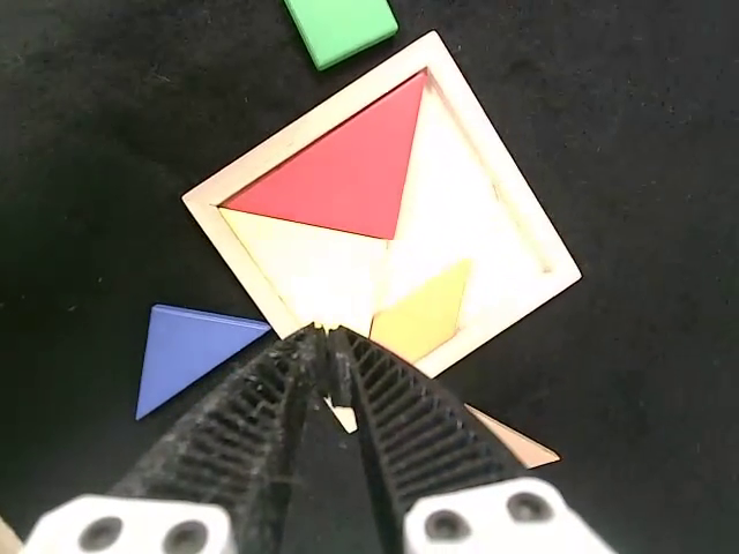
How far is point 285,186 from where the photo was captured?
0.684ft

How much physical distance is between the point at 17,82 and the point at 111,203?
0.056 metres

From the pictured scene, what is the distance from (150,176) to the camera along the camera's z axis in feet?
0.682

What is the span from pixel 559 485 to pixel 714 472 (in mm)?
81

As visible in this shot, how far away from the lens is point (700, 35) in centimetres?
23.3

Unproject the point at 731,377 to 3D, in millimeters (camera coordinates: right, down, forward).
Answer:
(177, 52, 251)

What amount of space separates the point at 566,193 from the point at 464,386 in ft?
0.316

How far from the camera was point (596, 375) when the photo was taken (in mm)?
242

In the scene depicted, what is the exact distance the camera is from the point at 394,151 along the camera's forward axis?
8.41 inches

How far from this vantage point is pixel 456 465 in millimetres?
87

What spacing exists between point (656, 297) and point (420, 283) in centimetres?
11.2

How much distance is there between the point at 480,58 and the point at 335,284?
4.44 inches

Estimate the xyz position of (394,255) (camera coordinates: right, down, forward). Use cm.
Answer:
(1.3, -0.6, 21.8)

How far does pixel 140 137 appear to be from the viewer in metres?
0.206

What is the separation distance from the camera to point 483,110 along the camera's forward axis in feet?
0.731

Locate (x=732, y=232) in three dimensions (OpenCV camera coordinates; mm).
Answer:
(172, -17, 244)

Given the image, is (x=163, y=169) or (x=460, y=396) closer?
(x=163, y=169)

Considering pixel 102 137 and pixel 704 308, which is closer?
pixel 102 137

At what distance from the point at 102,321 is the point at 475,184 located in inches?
6.39

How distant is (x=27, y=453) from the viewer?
0.697ft

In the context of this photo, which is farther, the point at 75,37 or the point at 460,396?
the point at 460,396
